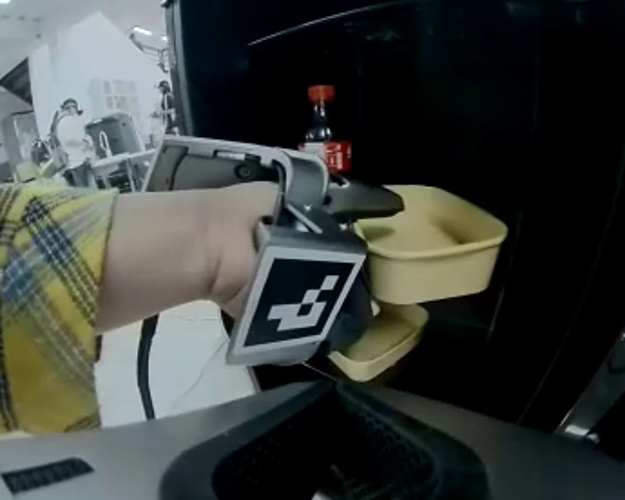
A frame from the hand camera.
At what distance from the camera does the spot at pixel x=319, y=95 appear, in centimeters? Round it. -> 28 cm.
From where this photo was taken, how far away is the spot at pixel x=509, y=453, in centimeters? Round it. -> 5 cm.
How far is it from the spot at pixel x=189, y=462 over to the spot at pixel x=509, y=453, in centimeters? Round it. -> 8 cm.
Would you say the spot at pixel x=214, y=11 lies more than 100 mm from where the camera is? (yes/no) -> Yes.
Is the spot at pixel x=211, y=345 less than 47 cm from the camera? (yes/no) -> No.
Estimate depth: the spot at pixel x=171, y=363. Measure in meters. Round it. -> 1.05 m.
